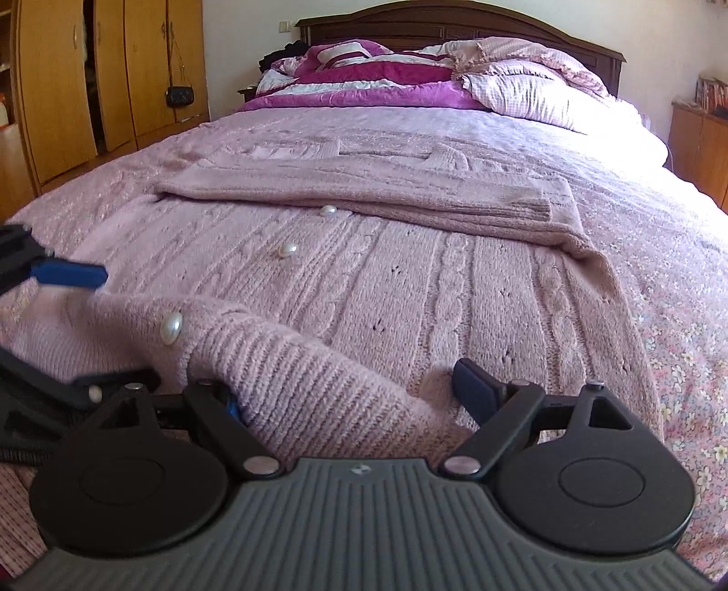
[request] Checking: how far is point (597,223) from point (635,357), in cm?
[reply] Around 20.7 centimetres.
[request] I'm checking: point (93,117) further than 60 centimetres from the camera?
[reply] Yep.
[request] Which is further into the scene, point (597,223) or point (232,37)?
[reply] Point (232,37).
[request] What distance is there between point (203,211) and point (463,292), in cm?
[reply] Around 23.8 centimetres.
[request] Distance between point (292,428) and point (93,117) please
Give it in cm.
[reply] Around 236.3 centimetres.
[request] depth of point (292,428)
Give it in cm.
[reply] Around 9.7 centimetres.
